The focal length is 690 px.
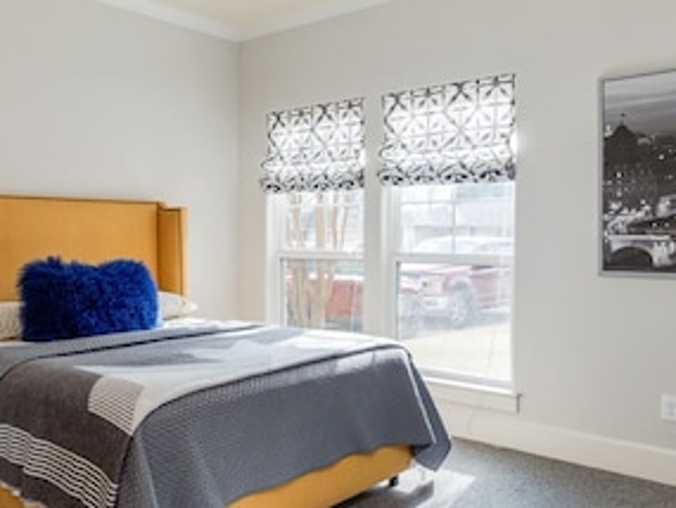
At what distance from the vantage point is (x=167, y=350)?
2.87 metres

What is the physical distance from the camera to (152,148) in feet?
14.5

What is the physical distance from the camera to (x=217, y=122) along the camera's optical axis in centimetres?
484

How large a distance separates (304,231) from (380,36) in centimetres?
139

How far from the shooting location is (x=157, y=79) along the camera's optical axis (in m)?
4.44

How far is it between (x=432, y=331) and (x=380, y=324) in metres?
0.32

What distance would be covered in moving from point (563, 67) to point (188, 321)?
2399mm

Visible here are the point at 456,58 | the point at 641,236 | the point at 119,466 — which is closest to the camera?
the point at 119,466

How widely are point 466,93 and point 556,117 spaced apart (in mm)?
541

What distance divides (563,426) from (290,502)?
1.64 metres

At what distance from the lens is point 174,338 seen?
319 centimetres

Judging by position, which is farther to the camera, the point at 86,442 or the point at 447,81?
the point at 447,81

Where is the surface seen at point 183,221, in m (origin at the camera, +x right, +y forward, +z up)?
(-0.99, 4.35, 0.21)

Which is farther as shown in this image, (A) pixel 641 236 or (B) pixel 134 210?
(B) pixel 134 210

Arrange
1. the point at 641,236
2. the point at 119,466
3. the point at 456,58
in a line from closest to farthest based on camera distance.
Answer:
the point at 119,466 < the point at 641,236 < the point at 456,58

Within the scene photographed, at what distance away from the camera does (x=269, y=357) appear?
270 cm

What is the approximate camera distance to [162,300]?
12.8 feet

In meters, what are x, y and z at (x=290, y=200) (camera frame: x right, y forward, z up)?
(-0.34, 4.82, 0.38)

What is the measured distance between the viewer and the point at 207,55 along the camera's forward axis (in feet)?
15.6

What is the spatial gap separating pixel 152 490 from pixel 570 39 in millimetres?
2844

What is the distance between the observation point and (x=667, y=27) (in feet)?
10.4

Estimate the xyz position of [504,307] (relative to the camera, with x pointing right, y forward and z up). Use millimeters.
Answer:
(901, 3784, -286)

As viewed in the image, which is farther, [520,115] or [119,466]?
[520,115]
